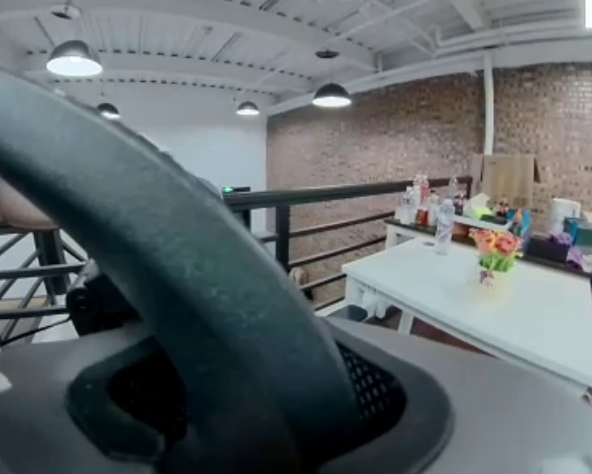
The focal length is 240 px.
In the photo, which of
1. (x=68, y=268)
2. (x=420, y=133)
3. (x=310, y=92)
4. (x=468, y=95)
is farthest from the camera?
(x=310, y=92)

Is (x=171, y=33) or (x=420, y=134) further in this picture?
(x=420, y=134)

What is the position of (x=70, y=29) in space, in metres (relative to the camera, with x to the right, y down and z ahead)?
(-2.873, -2.609, 1.618)

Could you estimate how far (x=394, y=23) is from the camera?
2.06 meters

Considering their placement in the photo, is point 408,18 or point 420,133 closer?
point 408,18

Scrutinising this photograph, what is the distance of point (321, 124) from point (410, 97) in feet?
6.66

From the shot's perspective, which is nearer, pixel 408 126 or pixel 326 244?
pixel 408 126

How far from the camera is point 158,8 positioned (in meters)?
1.53

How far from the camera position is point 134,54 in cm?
274.6

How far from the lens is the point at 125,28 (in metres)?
1.99

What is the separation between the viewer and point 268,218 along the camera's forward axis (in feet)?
24.50

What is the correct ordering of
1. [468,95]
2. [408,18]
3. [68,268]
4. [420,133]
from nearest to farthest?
[68,268] → [408,18] → [468,95] → [420,133]

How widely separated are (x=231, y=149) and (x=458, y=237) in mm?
5879

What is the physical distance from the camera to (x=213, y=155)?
5.74m

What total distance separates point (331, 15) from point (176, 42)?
234.2cm

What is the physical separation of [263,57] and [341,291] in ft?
15.76

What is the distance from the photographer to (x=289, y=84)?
461.0 centimetres

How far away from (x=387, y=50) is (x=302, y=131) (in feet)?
8.59

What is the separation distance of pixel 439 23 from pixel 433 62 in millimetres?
548

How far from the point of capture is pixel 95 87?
11.734 feet

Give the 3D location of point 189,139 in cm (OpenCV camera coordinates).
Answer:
(-257.5, -235.3, 523.2)

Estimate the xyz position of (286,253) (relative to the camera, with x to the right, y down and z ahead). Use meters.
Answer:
(-0.049, 0.089, 1.275)

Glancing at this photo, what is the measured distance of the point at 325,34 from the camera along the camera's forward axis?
2665mm
